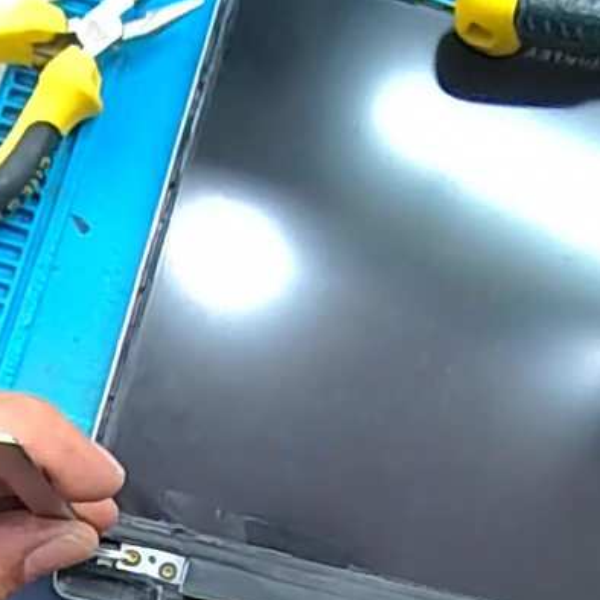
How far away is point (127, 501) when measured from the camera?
0.881 ft

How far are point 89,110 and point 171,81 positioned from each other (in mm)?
32

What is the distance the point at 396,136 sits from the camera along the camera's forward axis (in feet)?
2.48

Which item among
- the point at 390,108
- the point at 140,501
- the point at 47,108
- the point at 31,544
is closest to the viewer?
the point at 31,544

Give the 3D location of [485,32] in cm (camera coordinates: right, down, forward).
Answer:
(6.2, -8.6, 30.7)

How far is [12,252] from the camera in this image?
0.984ft

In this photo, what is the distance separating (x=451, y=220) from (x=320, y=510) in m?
0.54

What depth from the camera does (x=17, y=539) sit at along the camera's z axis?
20.5 centimetres

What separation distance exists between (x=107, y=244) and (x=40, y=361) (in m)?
0.04

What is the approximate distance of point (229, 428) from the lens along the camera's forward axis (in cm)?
27.8

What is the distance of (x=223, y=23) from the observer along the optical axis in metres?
0.32

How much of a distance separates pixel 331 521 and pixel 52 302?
4.56 inches

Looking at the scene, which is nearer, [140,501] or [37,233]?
[140,501]

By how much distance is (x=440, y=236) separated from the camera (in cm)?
78.6

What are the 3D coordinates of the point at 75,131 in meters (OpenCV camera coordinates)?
(-0.075, -0.054, 0.311)

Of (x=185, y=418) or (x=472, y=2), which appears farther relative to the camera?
(x=472, y=2)

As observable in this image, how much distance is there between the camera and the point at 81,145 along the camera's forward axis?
31.2 cm

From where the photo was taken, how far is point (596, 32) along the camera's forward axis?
0.30 metres

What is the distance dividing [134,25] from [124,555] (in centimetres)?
17.3

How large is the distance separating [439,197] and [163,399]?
529 millimetres

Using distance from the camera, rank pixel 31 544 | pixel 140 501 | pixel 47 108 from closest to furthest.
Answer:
pixel 31 544, pixel 140 501, pixel 47 108

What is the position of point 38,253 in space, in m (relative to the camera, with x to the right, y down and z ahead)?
(-0.085, -0.013, 0.298)
